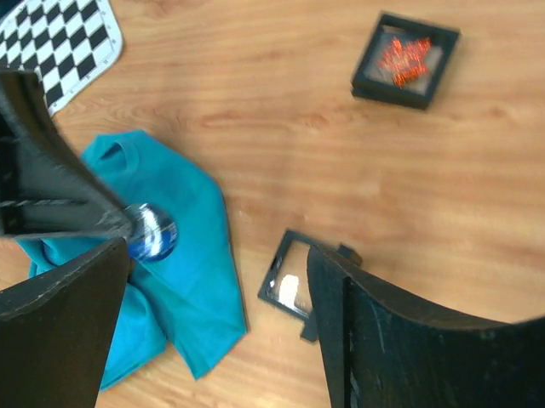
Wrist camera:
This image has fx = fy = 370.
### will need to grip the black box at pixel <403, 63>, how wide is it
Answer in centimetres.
6.8 cm, roughly.

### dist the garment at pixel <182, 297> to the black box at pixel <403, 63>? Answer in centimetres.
Straight line: 29.7 cm.

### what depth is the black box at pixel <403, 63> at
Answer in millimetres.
324 mm, roughly.

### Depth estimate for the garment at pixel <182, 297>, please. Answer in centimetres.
About 35.5 cm from the camera.

